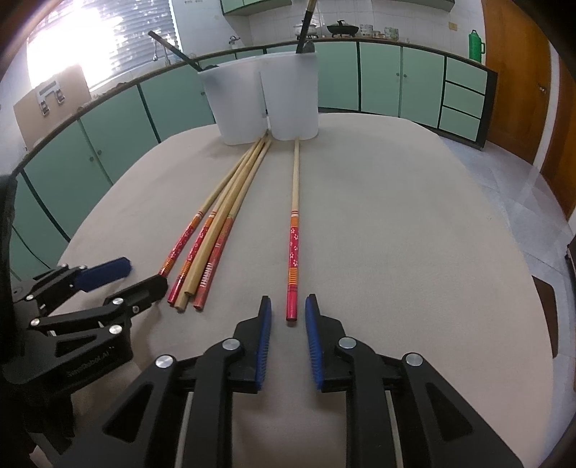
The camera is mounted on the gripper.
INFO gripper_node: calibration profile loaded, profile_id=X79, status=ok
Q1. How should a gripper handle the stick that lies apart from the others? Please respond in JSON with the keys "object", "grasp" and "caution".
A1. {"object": "single slender stick", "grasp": "close the fingers gently across its narrow width", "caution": "avoid excessive force and avoid pressing hard against the tabletop"}

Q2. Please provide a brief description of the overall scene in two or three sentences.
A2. The photo shows a pale tabletop in a kitchen-like room with green cabinets along the walls. Several slender sticks with reddish sections lie on the table near two white containers, and one of them lies apart from the others. Black gripper parts are visible at the left and along the bottom of the view.

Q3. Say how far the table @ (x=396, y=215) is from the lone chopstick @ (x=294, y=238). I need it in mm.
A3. 84 mm

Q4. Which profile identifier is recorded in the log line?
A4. The recorded profile identifier is X79.

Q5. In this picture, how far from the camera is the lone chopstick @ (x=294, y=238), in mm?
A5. 152 mm

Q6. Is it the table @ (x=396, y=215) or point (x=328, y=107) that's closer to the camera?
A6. The table @ (x=396, y=215)

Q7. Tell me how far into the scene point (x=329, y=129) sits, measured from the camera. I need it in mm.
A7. 286 mm

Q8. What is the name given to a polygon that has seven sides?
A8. A heptagon

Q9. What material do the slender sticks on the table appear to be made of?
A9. Wood or bamboo

